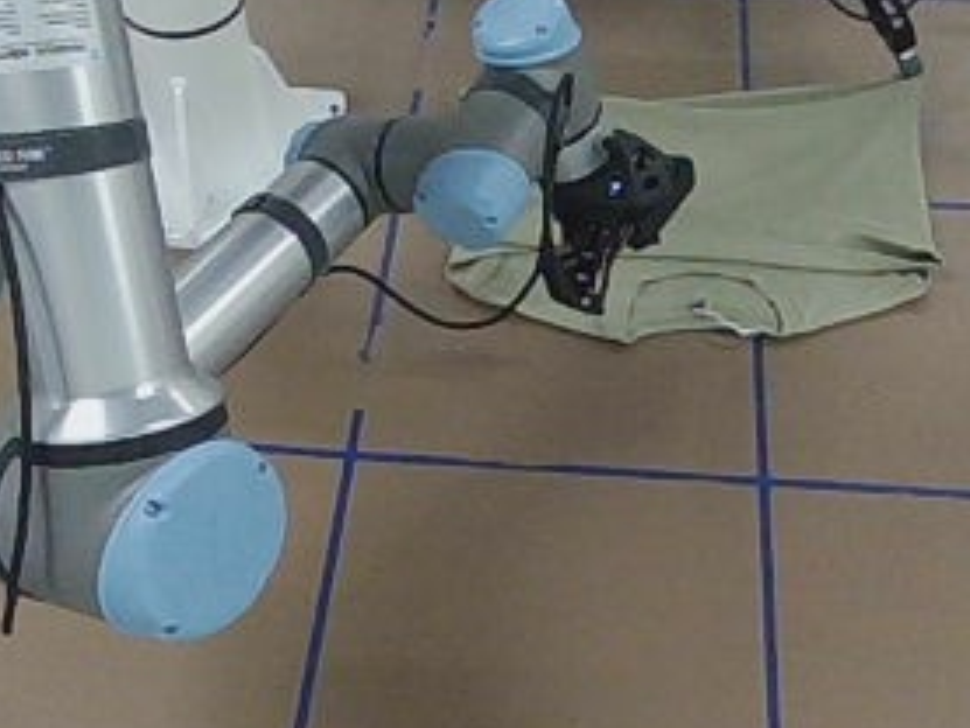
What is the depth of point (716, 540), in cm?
119.7
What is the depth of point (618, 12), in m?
1.656
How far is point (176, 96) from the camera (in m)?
1.323
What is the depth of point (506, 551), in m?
1.189
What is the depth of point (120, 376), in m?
0.685
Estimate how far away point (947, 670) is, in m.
1.121
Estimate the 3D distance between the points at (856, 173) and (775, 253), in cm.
16.0
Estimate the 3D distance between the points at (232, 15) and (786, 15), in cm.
74.3
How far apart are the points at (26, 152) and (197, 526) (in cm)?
20.8
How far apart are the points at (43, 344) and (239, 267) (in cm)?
25.6
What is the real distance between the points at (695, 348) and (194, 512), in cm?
74.9
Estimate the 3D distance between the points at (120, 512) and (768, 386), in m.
0.781
